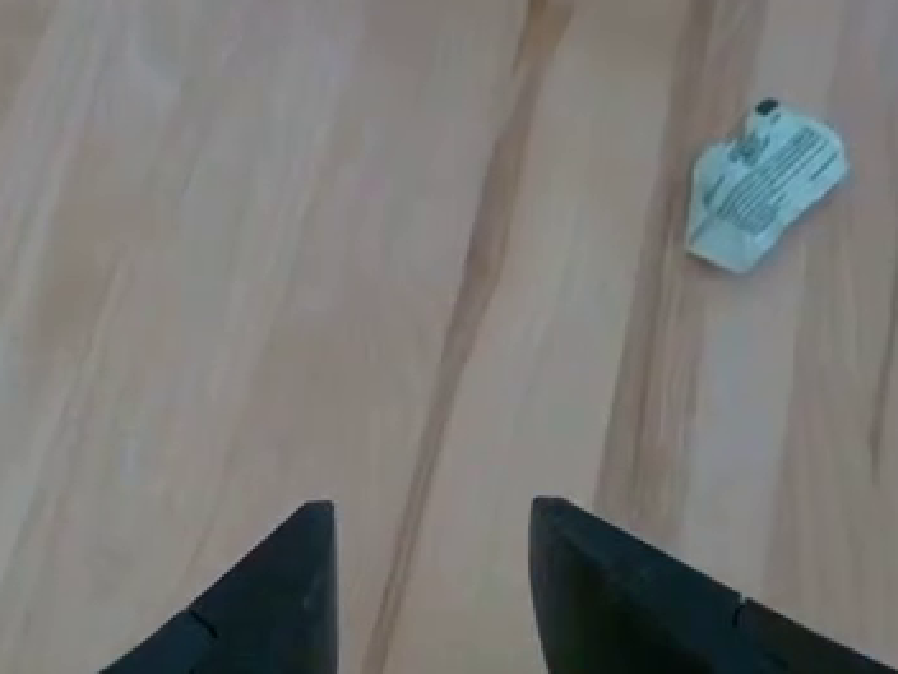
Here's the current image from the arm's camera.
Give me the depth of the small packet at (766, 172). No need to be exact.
9 in
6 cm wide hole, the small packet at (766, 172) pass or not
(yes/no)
Yes
